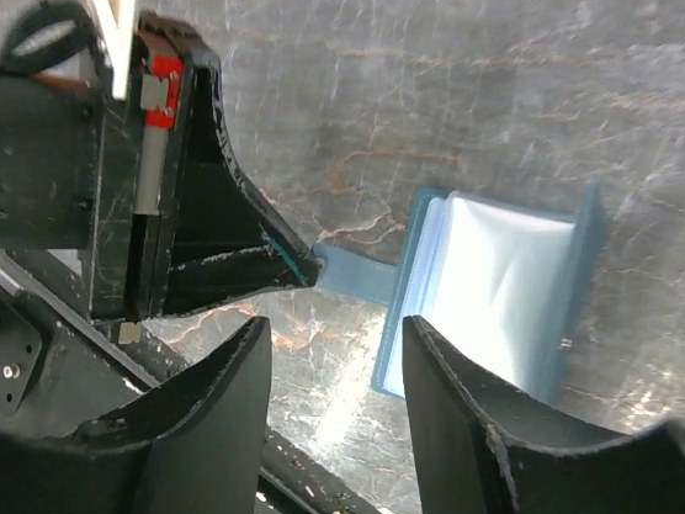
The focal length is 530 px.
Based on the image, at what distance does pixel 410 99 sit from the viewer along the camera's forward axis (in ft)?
0.894

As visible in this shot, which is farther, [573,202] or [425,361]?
[573,202]

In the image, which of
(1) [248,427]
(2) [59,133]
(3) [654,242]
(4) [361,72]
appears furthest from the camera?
(4) [361,72]

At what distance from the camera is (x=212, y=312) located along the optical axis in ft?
1.036

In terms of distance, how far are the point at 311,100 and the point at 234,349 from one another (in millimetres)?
212

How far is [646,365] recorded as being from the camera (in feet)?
0.726

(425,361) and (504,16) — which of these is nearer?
(425,361)

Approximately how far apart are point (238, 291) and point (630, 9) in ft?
0.690

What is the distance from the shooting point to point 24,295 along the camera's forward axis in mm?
385

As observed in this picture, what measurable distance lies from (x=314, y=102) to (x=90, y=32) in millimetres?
159

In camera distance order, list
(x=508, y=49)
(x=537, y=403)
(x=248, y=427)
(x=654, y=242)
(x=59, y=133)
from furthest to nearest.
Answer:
(x=508, y=49), (x=654, y=242), (x=59, y=133), (x=248, y=427), (x=537, y=403)

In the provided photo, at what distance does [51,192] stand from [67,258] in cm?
24.1

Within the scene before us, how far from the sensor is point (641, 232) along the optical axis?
0.226 meters

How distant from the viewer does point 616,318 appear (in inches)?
8.95

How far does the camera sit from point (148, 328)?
0.335 meters

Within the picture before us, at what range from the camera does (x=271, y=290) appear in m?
0.240

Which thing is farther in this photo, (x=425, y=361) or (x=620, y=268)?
(x=620, y=268)

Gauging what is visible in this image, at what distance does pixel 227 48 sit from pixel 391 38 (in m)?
0.105

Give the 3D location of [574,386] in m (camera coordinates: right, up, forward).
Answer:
(0.102, -0.057, 0.232)

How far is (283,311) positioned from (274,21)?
6.59 inches

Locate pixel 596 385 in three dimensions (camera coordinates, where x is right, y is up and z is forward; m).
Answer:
(0.110, -0.056, 0.228)

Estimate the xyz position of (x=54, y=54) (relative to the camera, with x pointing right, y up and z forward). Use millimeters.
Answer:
(-82, 58, 152)

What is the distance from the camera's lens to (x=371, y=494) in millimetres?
267
